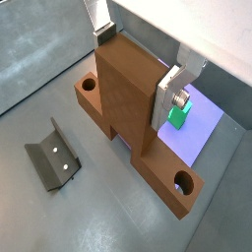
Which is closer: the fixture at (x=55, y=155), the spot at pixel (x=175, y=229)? the spot at pixel (x=175, y=229)
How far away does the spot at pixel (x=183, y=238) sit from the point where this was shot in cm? 33.6 centimetres
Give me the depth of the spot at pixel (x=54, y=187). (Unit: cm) 35.4 centimetres
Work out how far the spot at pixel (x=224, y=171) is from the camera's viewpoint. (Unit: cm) 40.5 centimetres
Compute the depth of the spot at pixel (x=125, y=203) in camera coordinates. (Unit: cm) 36.6 centimetres
